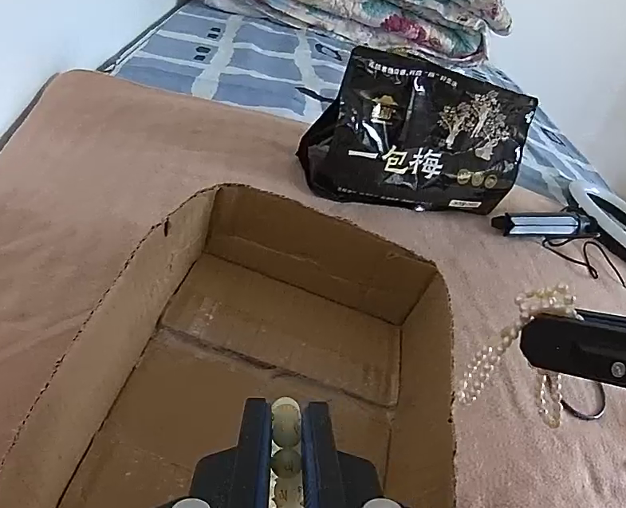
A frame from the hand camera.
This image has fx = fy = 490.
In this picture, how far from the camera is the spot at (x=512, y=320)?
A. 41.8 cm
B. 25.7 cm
A
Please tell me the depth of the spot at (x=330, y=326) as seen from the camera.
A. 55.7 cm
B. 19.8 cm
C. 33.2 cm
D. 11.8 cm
C
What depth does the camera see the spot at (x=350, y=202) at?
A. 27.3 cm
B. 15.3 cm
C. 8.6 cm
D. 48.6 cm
D
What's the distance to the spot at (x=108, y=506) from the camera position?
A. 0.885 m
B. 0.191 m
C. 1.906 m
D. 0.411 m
B
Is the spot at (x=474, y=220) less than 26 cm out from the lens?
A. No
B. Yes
A
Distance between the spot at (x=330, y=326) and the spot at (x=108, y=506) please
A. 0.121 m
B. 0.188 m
B
